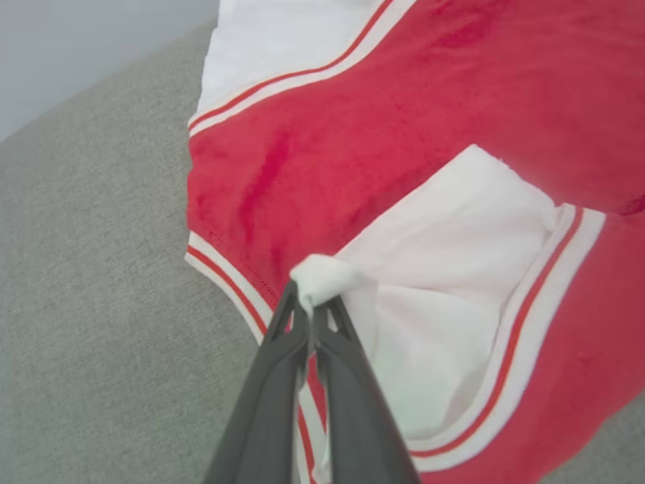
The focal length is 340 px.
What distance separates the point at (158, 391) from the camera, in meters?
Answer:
0.173 m
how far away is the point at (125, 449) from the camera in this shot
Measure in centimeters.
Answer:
16.8 cm
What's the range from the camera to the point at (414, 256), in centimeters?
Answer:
15.7 cm
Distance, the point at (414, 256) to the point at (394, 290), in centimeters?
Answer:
1.9 cm
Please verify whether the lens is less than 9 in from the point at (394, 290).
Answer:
yes
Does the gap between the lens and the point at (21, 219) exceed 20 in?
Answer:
no
